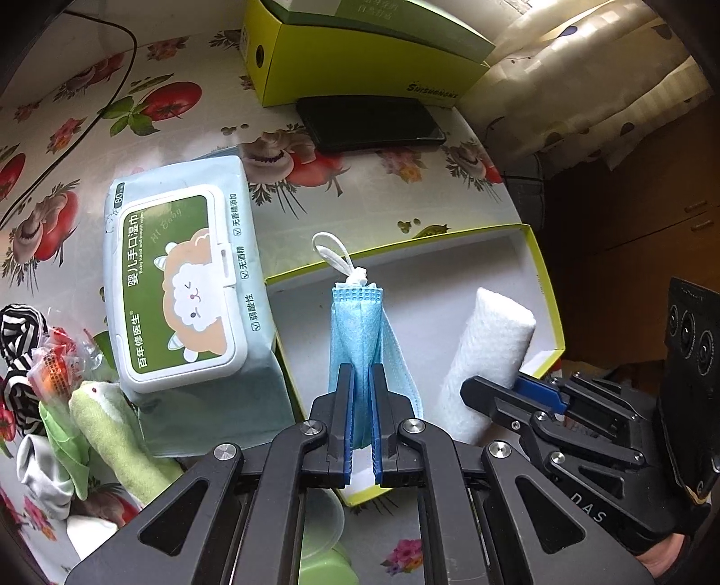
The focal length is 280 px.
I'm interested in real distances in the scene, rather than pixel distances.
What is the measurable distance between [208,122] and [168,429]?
0.814 ft

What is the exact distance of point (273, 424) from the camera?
0.460 feet

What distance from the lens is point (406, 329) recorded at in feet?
0.701

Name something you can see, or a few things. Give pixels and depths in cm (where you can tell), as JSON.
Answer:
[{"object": "dark phone", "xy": [369, 121], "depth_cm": 23.9}, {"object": "folded blue face mask", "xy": [357, 333], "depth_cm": 12.4}, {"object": "lime-green box", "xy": [360, 59]}]

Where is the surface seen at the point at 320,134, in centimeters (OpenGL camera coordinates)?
(-3.4, 15.1, -21.5)

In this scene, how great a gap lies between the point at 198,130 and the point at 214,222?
0.152 metres

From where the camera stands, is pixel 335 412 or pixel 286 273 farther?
pixel 286 273

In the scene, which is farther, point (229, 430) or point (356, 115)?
point (356, 115)

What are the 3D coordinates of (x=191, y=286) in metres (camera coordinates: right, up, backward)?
(-0.073, 0.007, -0.106)

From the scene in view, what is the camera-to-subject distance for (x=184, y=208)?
0.367 feet

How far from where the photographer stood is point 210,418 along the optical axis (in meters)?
0.119

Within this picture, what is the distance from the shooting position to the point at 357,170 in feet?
0.757

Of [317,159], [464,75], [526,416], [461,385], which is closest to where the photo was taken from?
[526,416]

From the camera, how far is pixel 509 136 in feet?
1.172

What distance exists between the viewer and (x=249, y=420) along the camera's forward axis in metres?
0.131

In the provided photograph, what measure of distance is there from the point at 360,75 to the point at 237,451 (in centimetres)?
31.2

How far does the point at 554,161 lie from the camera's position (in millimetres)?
592

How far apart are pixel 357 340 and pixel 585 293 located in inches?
38.82
